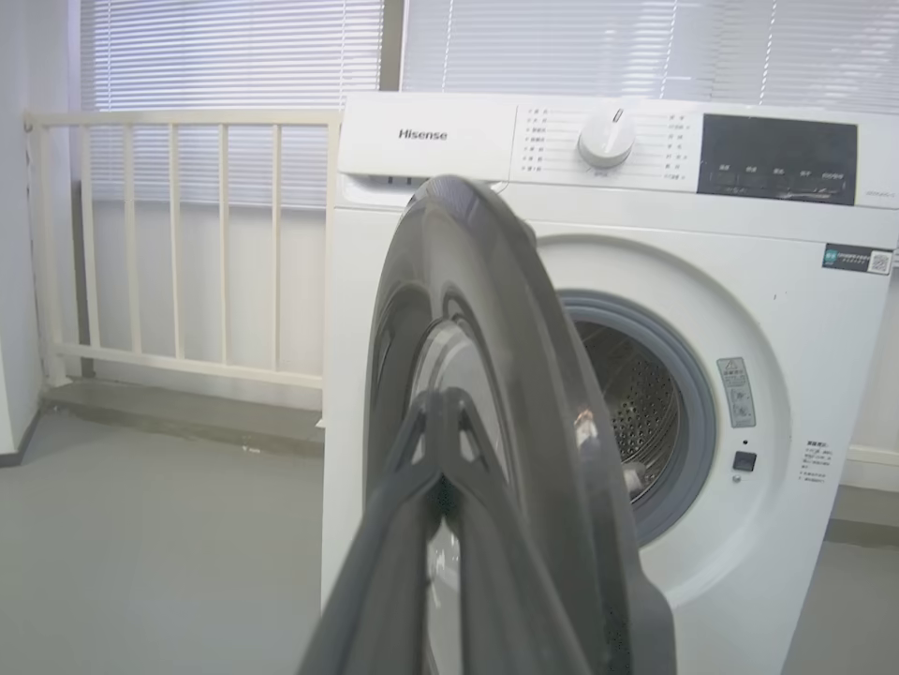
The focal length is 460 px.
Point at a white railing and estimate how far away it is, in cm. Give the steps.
Position in the image: (115, 118)
Endpoints: (183, 111), (183, 371)
Span in the image = 371 - 111 = 260 px
Actual span ≈ 82.5 cm
Depth = focal length × actual span / span in the image = 460 × 82.5 / 260 = 146.0 cm
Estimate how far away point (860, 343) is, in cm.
45.3
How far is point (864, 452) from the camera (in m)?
1.267
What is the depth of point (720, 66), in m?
1.133
